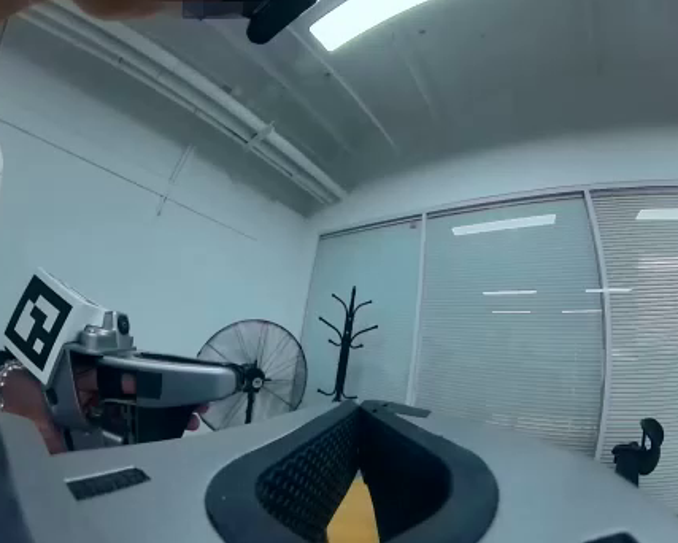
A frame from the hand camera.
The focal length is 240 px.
- Check whether pixel column 413, row 240 lies at a greater depth than pixel column 270, row 245.
A. Yes B. No
- B. No
- What's the range from the camera to pixel column 283, row 132?
A. 2.19 metres B. 4.00 metres C. 7.31 metres D. 1.20 metres
- A. 2.19 metres
- What's the distance from my viewpoint to pixel column 510, row 253?
A. 0.28 metres B. 1.20 metres C. 0.58 metres D. 2.46 metres
- B. 1.20 metres
- Estimate the distance between the camera and pixel column 269, row 208.
A. 1.02 metres B. 0.48 metres C. 0.22 metres D. 2.17 metres
- D. 2.17 metres
